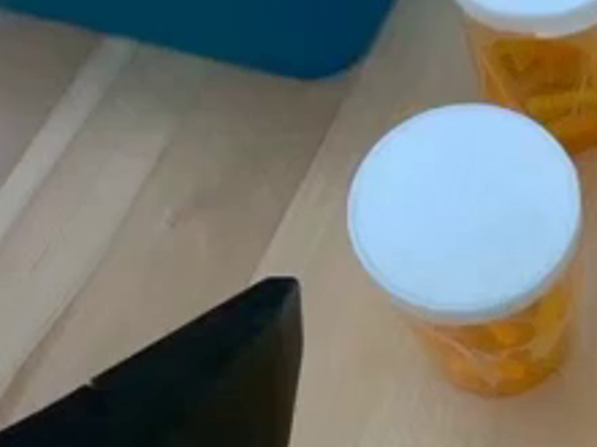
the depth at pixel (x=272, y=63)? 274 millimeters
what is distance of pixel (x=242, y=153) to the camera 273 millimeters
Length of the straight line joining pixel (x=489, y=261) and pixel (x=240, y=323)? 75 millimeters
